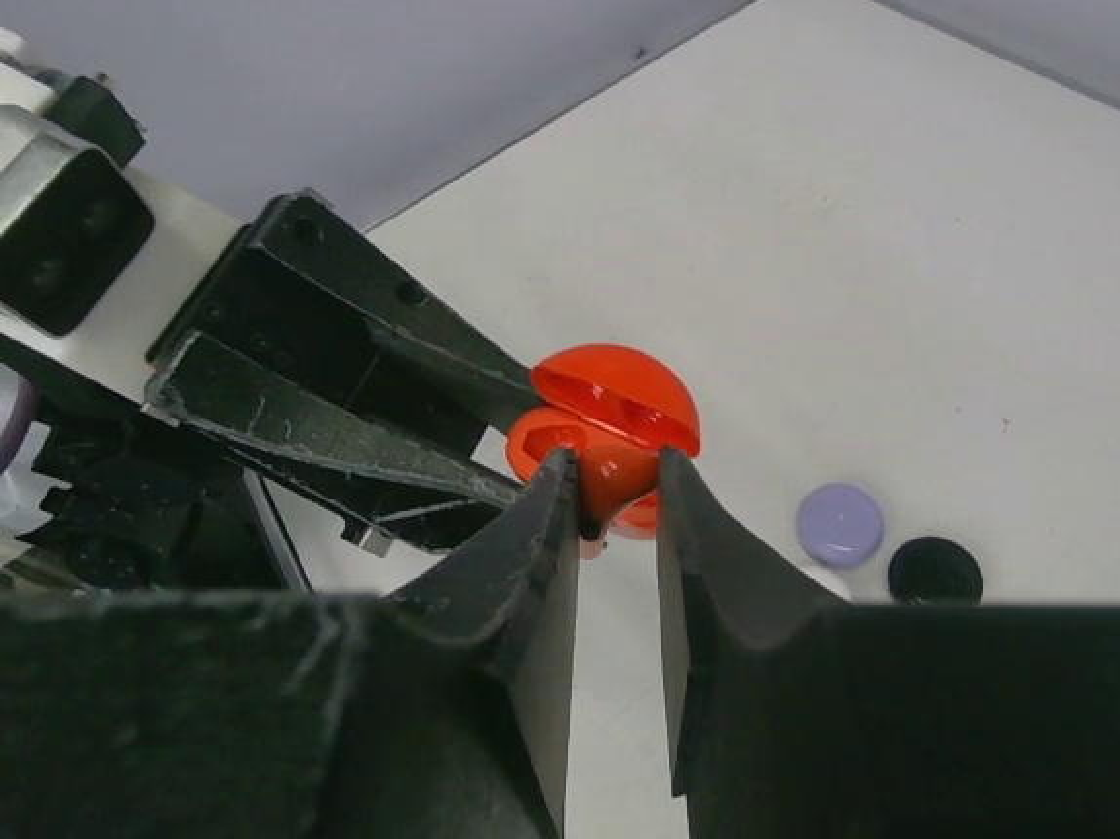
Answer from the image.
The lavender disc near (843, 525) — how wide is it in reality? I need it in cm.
About 4.8 centimeters.
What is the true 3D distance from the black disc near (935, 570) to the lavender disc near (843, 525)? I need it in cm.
Straight line: 5.3 centimeters.
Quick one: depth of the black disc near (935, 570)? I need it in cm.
40.9 centimeters, roughly.
